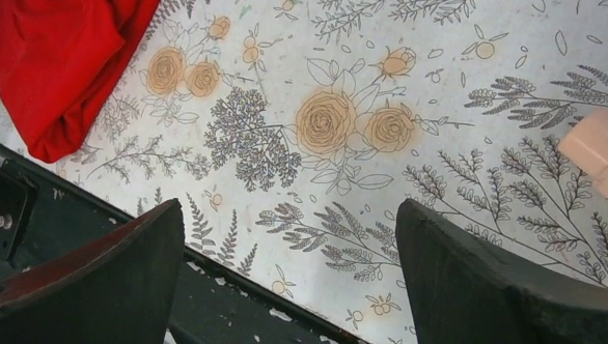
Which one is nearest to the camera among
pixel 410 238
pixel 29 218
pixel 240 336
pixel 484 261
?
pixel 484 261

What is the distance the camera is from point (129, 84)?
360 mm

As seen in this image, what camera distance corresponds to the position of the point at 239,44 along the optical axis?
313 mm

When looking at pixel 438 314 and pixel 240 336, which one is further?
pixel 240 336

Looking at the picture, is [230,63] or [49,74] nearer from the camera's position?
[230,63]

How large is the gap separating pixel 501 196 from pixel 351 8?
142 mm

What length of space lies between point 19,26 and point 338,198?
36.3 cm

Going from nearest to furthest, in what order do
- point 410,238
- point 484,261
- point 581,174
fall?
point 484,261 → point 410,238 → point 581,174

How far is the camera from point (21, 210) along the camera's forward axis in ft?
1.283

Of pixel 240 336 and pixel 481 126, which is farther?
pixel 240 336

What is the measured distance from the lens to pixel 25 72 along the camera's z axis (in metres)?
0.380

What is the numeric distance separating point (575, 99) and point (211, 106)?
0.221m

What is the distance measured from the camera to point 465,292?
0.305ft

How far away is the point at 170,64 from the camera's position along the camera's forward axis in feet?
1.120

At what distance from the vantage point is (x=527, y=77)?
22.5cm

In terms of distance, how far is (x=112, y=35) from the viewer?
0.330 meters

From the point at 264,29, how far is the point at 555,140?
0.628 feet

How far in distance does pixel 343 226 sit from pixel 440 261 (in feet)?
0.504

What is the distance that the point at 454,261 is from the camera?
0.097 meters

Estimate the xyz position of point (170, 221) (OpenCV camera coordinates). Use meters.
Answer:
(-0.040, 0.015, 0.134)

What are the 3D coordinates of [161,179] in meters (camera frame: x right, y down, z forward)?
(-0.106, 0.006, 0.330)

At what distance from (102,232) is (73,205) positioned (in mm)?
45

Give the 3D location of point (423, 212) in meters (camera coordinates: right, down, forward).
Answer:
(0.034, 0.012, 0.129)
